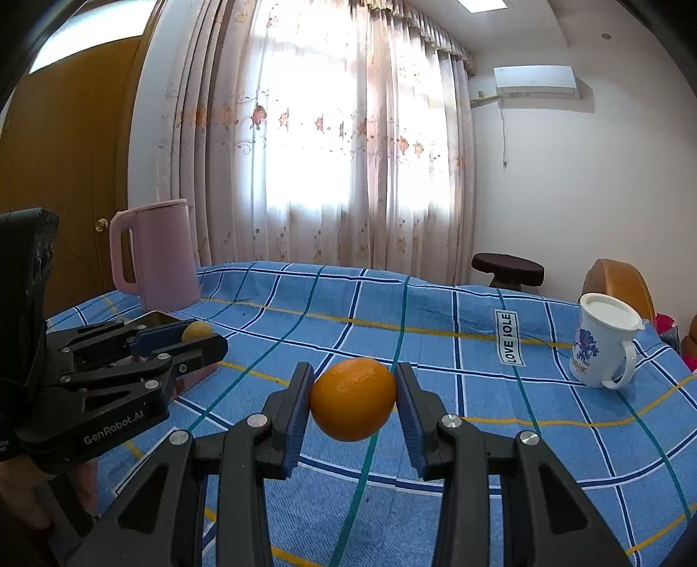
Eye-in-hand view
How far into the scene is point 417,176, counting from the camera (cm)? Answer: approximately 169.6cm
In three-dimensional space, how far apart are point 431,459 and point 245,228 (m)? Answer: approximately 1.188m
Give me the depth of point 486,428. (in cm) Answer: approximately 19.6cm
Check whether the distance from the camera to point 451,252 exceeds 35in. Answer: yes
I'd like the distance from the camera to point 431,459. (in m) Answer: approximately 0.063m
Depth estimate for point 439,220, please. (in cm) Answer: approximately 195.8cm
